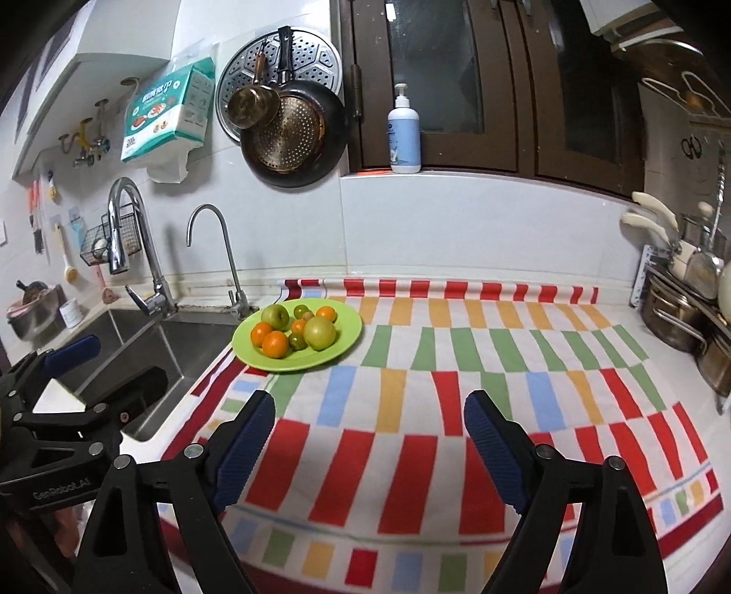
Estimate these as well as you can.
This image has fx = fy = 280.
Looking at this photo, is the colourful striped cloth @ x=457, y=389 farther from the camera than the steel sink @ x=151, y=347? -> No.
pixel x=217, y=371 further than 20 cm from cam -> Yes.
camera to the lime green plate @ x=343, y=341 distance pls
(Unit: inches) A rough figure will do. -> It's 17 in away.
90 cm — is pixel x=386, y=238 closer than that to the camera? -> Yes.
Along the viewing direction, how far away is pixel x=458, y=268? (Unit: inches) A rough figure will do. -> Estimated at 22 in.
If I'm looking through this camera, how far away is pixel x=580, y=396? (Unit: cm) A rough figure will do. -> 29 cm.
